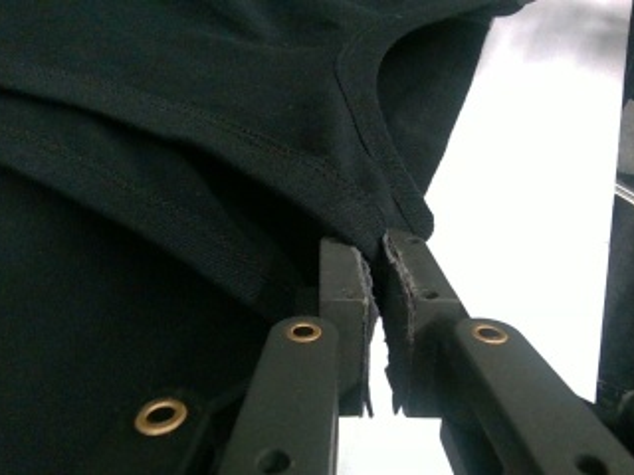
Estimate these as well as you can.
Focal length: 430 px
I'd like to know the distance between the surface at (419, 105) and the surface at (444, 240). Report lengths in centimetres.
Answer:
About 7.3 cm.
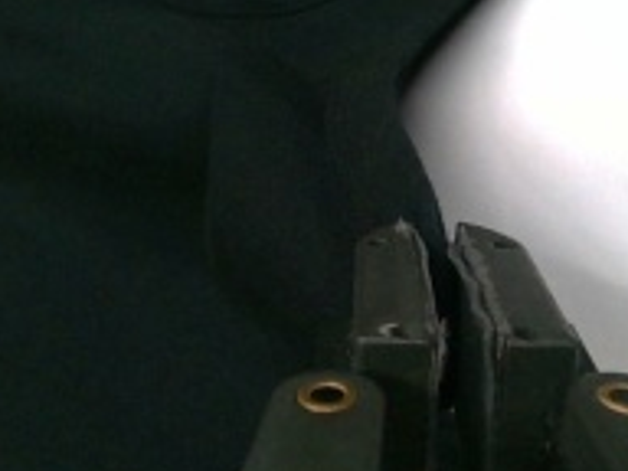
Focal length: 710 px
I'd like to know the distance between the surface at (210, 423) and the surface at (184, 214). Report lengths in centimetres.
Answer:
About 7.3 cm.
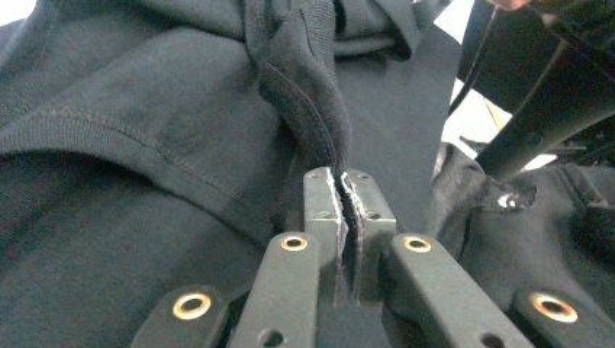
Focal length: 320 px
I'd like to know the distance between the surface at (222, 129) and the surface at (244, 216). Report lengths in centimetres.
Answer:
About 4.5 cm.
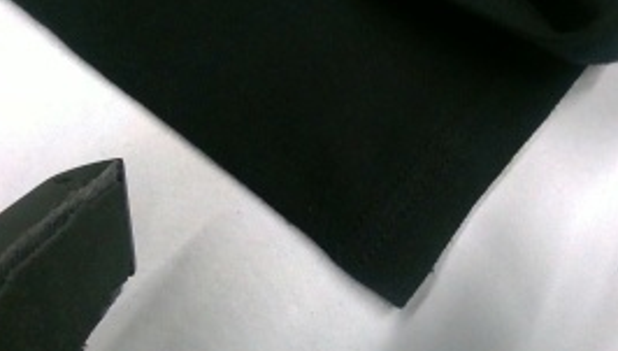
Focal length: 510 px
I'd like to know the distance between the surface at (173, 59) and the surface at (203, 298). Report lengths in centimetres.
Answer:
About 6.3 cm.
